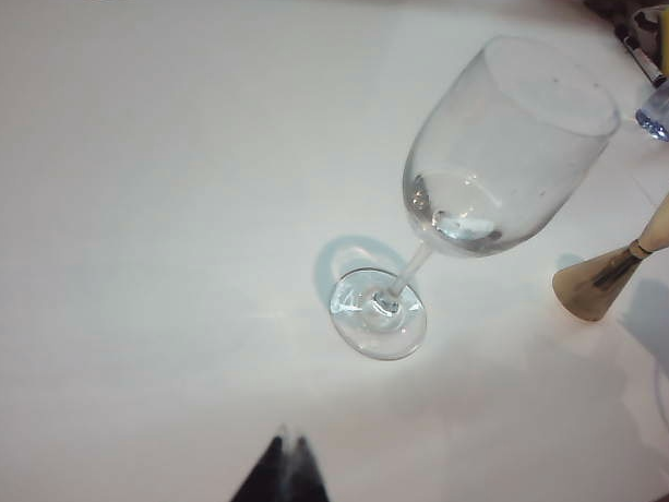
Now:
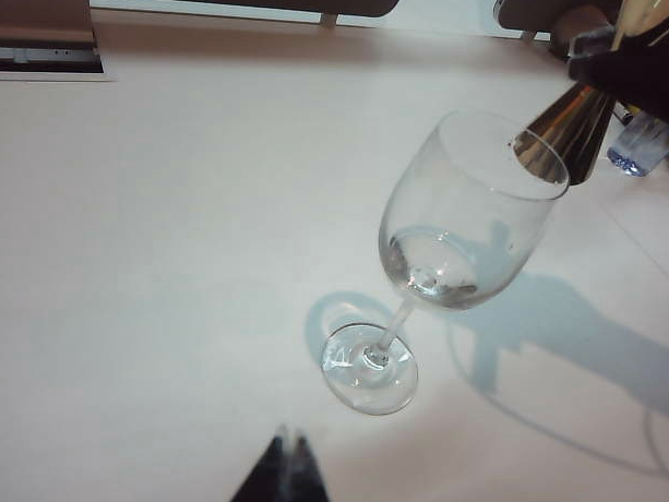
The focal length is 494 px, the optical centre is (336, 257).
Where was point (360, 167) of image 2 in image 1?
[380, 110]
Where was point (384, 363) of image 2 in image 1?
[394, 310]
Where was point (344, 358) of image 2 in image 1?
[353, 302]
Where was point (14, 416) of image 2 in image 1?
[17, 336]
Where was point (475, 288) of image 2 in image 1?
[499, 234]
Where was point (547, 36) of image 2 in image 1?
out of view
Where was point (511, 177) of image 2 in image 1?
[552, 115]
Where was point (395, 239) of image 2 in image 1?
[420, 177]
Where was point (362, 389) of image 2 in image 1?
[370, 333]
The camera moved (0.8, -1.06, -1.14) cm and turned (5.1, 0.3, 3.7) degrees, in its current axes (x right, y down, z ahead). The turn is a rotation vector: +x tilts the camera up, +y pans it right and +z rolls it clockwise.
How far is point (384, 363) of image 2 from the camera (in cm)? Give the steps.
Match in image 1: (394, 310)
Lens distortion: small
Without the rotation = (394, 310) rotated by (-5.1, -0.3, -3.7) degrees = (397, 351)
Shift in x = 397 - 384 = 13 px
Pixels from centre = 397 - 336 = 61 px
Depth = (focal length × move right - pixels from centre × move ahead) / shift = (494 × 0.8 - 61 × (-1.14)) / 13 = (395.2 - (-69.54)) / 13 = 464.74 / 13 = 35.7 cm
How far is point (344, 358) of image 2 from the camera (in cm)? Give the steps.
Match in image 1: (353, 302)
Lens distortion: small
Without the rotation = (353, 302) rotated by (-5.1, -0.3, -3.7) degrees = (355, 346)
Shift in y = 346 - 358 = -12 px
Pixels from centre = 346 - 257 = 89 px
Depth = (focal length × move down - pixels from centre × move ahead) / shift = (494 × (-1.06) - 89 × (-1.14)) / (-12) = (-523.64 - (-101.46)) / (-12) = -422.18 / (-12) = 35.2 cm
